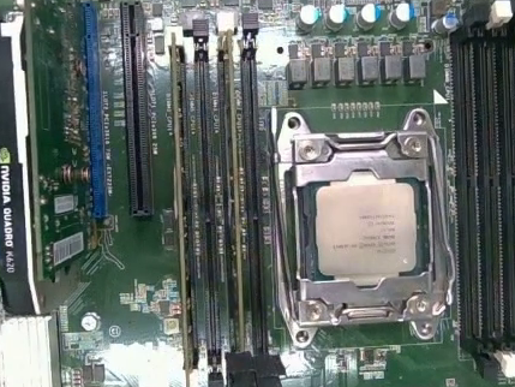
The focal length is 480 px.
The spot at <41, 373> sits 7.6 in from the camera.
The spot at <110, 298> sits 8.0 in from the camera.
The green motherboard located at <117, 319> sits 8.1 in from the camera.
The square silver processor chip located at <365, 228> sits 8.2 in from the camera.
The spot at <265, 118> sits 8.3 in from the camera.
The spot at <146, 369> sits 8.1 in from the camera.
